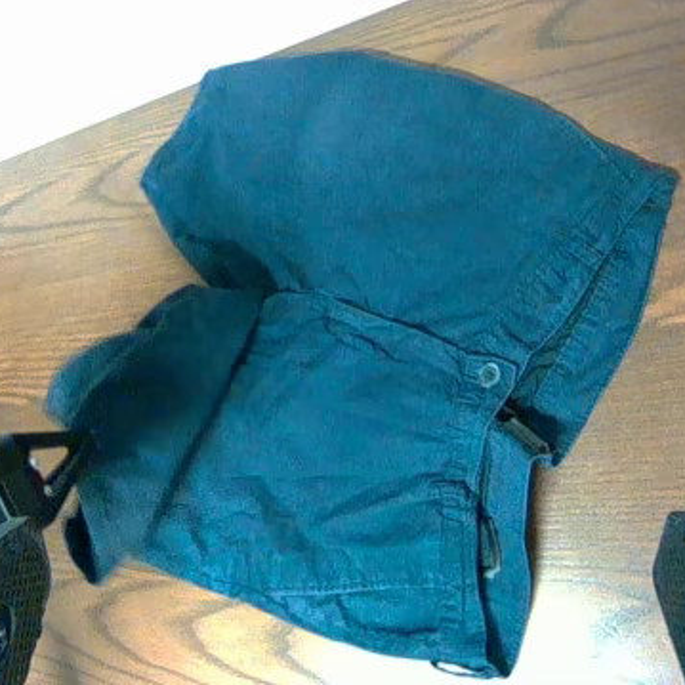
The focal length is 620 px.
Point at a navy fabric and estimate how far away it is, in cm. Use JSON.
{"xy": [415, 228], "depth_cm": 50.8}
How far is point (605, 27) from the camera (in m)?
0.493
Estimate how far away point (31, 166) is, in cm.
81.5
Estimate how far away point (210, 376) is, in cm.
53.7
